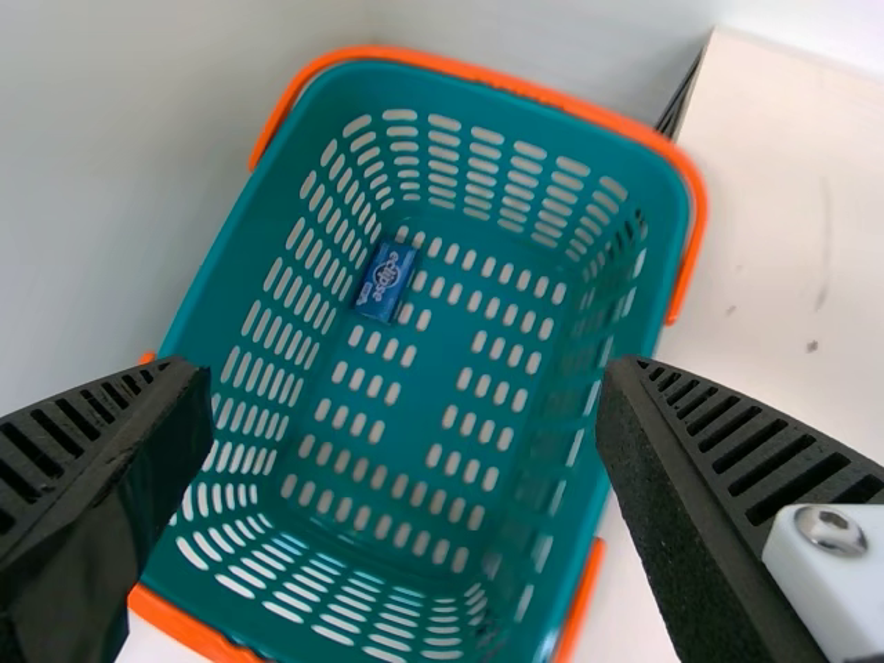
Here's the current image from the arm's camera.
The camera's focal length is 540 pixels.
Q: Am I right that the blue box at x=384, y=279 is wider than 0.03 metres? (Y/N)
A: Y
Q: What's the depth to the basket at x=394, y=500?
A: 0.466 metres
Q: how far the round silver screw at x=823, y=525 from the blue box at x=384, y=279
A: 0.451 metres
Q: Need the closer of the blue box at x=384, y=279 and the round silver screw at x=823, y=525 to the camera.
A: the round silver screw
